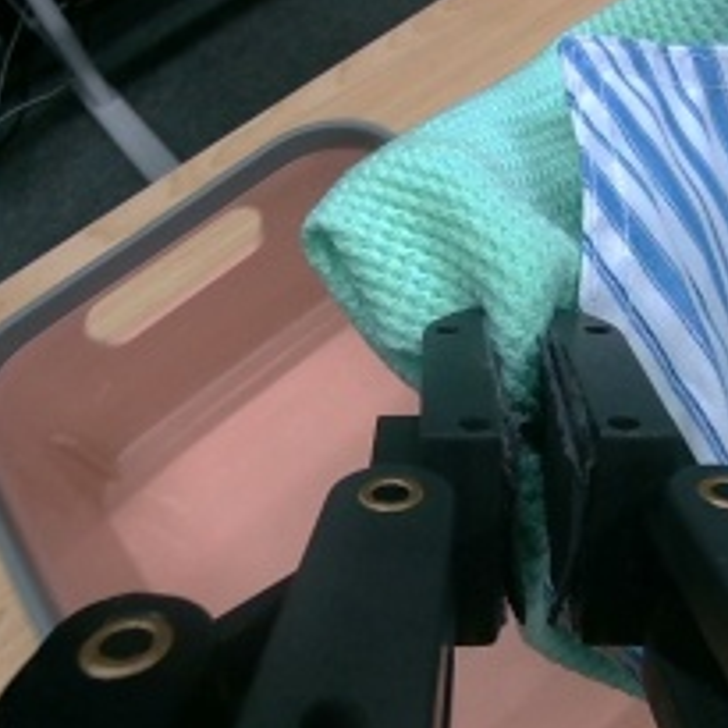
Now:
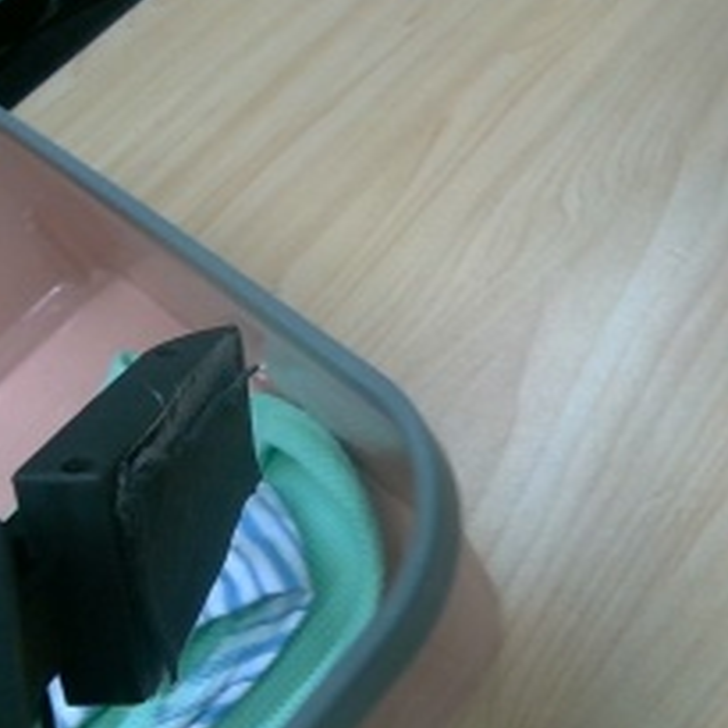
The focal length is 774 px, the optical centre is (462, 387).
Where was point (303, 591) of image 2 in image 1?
hidden
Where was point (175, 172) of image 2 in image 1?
hidden
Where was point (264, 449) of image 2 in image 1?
hidden
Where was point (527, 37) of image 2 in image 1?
out of view
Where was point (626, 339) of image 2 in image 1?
out of view
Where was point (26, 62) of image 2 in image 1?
[129, 7]
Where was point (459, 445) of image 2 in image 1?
out of view
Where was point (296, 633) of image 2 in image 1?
hidden
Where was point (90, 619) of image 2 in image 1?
on the gripper
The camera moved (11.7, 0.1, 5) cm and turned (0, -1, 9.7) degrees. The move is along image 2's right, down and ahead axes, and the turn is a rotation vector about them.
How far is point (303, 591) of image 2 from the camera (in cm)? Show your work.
Same point in image 1: hidden, so can't triangulate
Estimated depth ≈ 20.6 cm
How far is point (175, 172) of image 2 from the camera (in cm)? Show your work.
Same point in image 1: hidden, so can't triangulate
Estimated depth ≈ 35.7 cm
